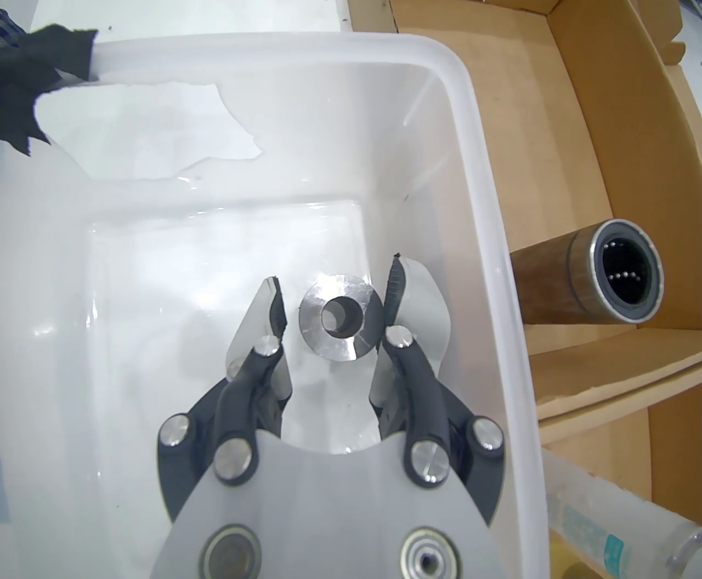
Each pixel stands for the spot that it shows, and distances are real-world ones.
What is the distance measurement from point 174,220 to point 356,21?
0.18m

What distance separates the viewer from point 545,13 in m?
0.22

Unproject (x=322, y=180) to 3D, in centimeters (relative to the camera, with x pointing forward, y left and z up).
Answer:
(15.3, 1.3, 5.8)

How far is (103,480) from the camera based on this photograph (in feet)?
0.44

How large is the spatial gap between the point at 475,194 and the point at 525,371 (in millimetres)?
54

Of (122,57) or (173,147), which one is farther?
(173,147)

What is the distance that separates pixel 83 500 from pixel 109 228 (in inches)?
6.06

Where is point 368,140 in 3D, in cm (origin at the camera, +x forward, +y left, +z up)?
(12.0, -1.1, 6.4)

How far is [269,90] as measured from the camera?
0.09m

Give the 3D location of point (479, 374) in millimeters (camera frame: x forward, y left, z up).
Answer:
(83, -44, -31)

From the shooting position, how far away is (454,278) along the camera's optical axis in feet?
0.30

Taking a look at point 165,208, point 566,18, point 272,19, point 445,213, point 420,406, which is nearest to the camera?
point 420,406

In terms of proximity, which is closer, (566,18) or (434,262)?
(434,262)

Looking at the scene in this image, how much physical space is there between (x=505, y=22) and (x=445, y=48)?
0.23 m

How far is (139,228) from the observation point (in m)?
0.15

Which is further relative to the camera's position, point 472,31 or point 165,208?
point 472,31

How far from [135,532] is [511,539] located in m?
0.19

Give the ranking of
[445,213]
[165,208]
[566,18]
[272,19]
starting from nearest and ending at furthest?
[445,213], [165,208], [272,19], [566,18]

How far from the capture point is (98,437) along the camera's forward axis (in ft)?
0.45

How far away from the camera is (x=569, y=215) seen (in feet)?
0.64

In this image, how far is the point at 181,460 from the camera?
0.06 m

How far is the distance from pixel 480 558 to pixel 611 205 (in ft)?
0.92

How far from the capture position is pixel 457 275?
0.292 feet
